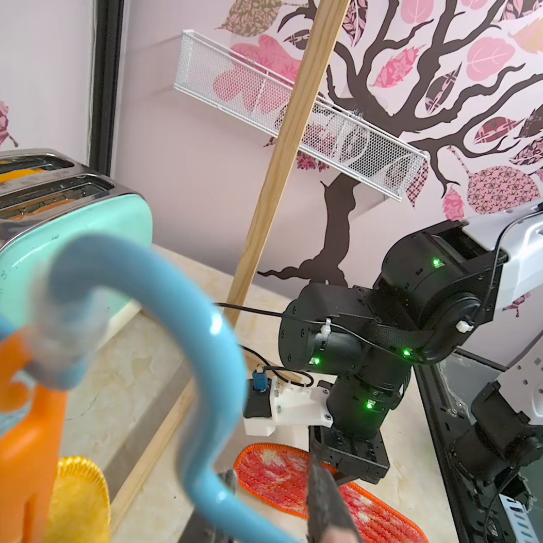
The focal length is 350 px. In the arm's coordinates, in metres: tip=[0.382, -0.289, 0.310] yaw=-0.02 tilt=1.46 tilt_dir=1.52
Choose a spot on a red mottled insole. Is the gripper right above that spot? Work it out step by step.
Red mottled insole: at (272, 467)
Where the gripper would land: below the image
Error right in the image ≈ 0.098 m
Error up in the image ≈ 0.201 m
Image right, in the arm's axes = (cos(yaw), sin(yaw)) = (cos(-0.02), sin(-0.02)) = (1.000, -0.020)
Image up, in the arm's axes = (-sin(yaw), cos(yaw)) = (0.020, 1.000)
Move = error right × image right + error up × image up = 0.098 × (1.000, -0.020) + 0.201 × (0.020, 1.000) = (0.102, 0.199) m
Goal = tip + move = (0.382, -0.289) + (0.102, 0.199) = (0.484, -0.090) m
Length of the move = √(0.102² + 0.199²) = 0.224 m
Lined up (within 0.02 m)? 0.224 ≥ 0.02, so no
